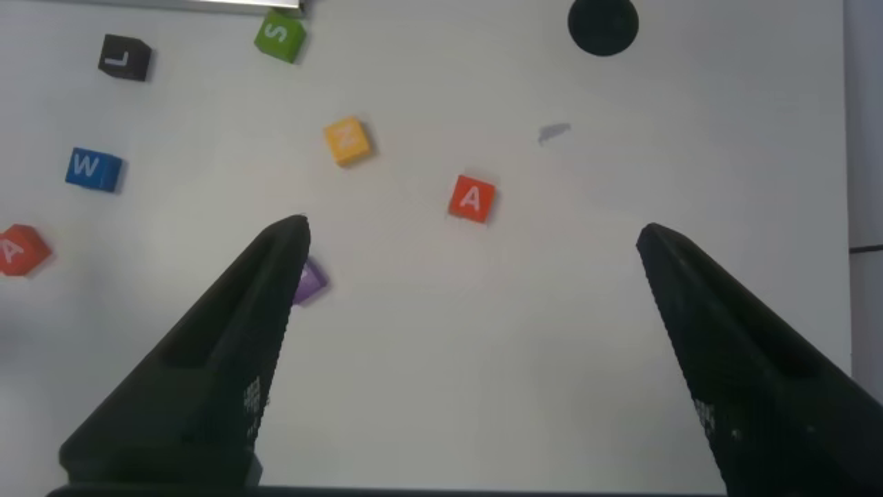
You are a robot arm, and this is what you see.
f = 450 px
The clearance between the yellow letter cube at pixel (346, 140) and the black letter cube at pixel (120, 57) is 160mm.
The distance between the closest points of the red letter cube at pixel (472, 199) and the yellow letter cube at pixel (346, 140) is 71mm.
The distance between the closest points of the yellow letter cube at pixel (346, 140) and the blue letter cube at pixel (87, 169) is 167mm.
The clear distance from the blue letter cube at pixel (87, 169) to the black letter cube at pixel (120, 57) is 63mm.
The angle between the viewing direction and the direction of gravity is 5 degrees.
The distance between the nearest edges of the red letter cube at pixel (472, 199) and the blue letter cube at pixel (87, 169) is 266mm.
